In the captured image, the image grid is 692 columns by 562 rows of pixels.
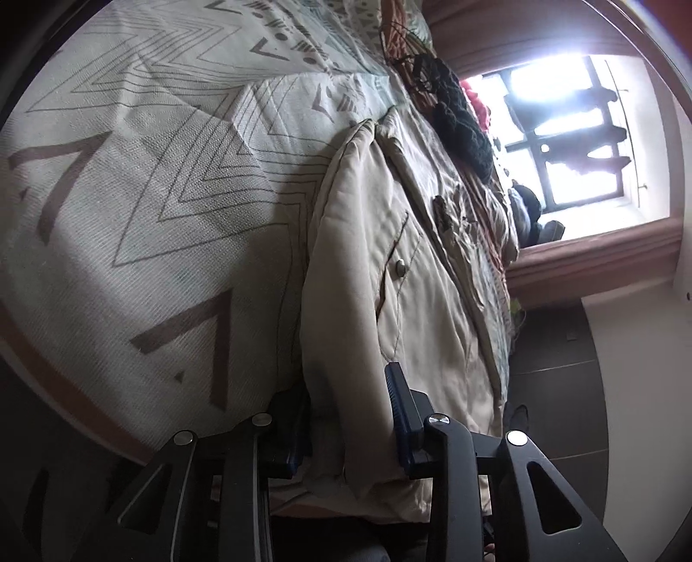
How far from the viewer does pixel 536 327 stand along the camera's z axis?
1831mm

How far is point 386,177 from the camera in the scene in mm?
238

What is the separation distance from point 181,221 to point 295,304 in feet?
0.205

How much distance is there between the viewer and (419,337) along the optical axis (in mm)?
226

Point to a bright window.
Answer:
(567,134)

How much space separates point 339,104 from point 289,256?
0.186 metres

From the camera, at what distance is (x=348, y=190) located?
0.433 feet

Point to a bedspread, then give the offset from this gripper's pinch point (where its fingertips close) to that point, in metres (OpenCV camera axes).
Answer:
[143,202], offset (-0.066, -0.066, -0.067)

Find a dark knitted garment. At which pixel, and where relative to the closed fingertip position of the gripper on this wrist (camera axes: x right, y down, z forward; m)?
(462, 126), offset (0.393, -0.629, 0.570)

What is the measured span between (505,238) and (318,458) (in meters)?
1.418

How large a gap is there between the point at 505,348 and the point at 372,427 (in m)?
1.125

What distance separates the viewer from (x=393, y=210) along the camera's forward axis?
22.7 centimetres

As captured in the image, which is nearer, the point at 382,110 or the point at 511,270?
the point at 382,110

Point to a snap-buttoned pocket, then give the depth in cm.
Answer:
(399, 263), 20.8 cm

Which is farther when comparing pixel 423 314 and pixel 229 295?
pixel 423 314

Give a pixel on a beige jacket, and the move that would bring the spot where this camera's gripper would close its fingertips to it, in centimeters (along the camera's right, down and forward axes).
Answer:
(389, 241), offset (3.4, -8.1, 7.6)

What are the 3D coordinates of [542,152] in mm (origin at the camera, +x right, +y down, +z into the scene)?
(1637, -1240, 1521)

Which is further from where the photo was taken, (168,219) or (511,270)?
(511,270)

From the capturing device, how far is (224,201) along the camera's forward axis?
0.307 ft

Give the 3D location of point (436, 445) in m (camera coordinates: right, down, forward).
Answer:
(0.027, 0.044, 0.070)

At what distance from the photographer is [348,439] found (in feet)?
0.275

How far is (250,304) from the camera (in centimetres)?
9.8
